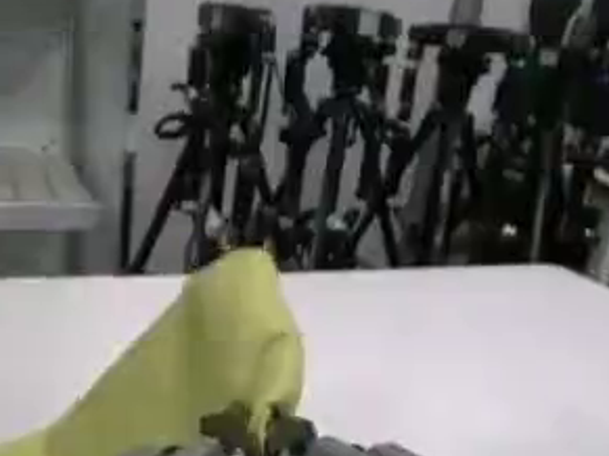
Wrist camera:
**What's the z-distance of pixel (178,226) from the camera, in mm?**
It's 1556 mm away.

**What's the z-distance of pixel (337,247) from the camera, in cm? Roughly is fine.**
Depth: 152 cm.

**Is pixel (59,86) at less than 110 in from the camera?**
Yep.

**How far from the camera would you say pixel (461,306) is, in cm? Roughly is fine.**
Pixel (461,306) sits about 71 cm away.

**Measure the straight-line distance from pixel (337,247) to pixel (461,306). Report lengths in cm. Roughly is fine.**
Roughly 82 cm.

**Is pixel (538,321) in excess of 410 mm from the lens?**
Yep.

